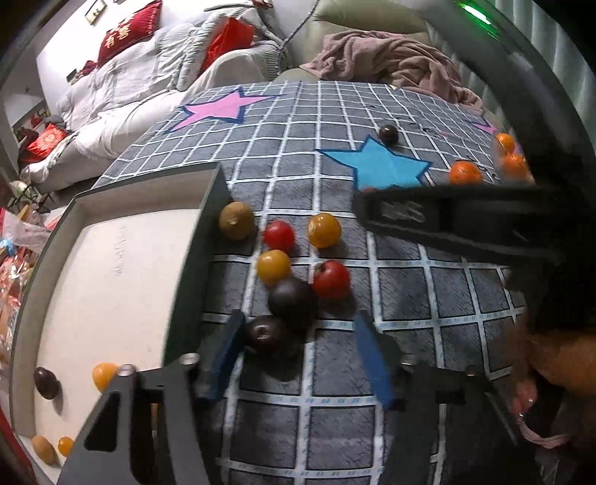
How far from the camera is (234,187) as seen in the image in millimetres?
195

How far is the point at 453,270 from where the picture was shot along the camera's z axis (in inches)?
5.52

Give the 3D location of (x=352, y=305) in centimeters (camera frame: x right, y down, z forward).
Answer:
(3.0, 3.0, 13.0)

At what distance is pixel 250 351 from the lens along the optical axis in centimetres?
11.6

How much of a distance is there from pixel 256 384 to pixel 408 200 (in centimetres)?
11.0

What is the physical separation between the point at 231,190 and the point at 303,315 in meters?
0.133

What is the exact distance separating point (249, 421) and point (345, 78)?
915mm

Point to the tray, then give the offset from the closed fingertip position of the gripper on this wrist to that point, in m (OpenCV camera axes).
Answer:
[194, 269], offset (-0.060, -0.027, -0.011)

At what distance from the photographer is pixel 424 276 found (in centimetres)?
13.9

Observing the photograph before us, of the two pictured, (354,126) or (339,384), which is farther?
(354,126)

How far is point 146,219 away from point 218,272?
10.1 centimetres

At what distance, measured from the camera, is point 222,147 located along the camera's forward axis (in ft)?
0.795

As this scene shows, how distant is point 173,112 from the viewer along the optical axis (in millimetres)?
348

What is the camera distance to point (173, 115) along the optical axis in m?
0.340

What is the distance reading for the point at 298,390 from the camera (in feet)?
0.341

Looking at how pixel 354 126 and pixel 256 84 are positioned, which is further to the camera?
pixel 256 84

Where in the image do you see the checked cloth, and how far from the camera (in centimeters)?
(335, 429), 9.1 centimeters

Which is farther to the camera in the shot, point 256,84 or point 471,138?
point 256,84

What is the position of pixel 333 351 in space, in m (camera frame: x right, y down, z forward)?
(0.018, 0.052, 0.116)
